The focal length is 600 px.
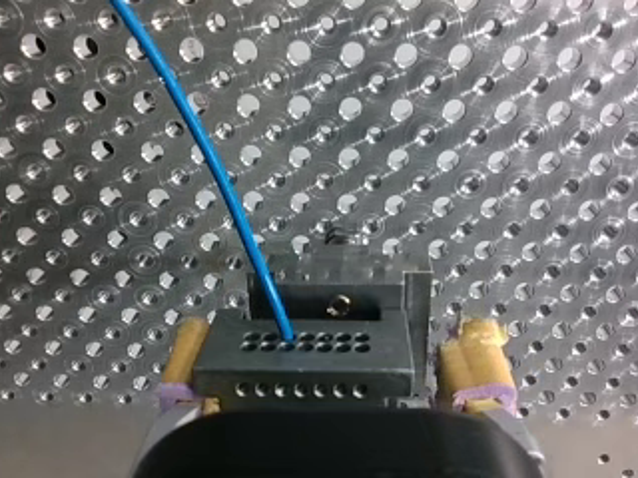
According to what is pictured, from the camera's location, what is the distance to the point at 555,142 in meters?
0.237

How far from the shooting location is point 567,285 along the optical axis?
0.867 feet

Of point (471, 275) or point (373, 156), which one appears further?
point (471, 275)

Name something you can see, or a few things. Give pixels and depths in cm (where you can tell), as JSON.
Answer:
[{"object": "perforated table", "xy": [553, 150], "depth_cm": 23.8}, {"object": "dark connector", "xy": [306, 363]}, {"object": "blue cable", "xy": [212, 162]}]

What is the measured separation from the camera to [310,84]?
0.760ft

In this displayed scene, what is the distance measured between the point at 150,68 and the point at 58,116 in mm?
43

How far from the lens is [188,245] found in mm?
265

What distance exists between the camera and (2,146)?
24.9cm

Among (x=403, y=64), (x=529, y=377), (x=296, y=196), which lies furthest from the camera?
(x=529, y=377)

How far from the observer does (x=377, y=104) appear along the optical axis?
234 millimetres

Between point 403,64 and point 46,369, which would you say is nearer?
point 403,64

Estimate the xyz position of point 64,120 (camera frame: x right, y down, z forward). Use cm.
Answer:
(-10.1, -4.7, 24.3)

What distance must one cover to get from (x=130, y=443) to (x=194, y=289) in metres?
0.105

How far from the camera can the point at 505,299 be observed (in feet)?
0.883

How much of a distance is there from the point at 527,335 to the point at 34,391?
245 millimetres

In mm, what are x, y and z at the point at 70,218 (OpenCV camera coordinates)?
(-107, -9, 262)

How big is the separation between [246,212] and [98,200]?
6.3cm

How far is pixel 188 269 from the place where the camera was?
0.888 feet
